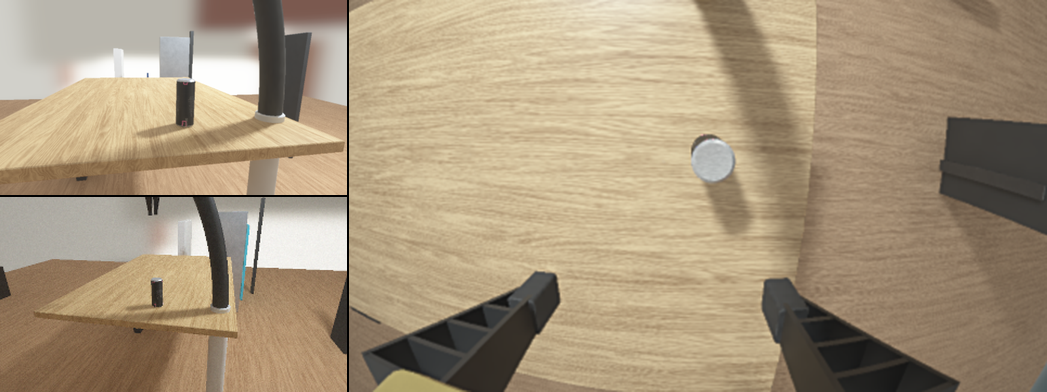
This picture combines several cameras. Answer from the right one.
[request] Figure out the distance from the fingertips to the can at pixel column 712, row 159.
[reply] 10.8 inches
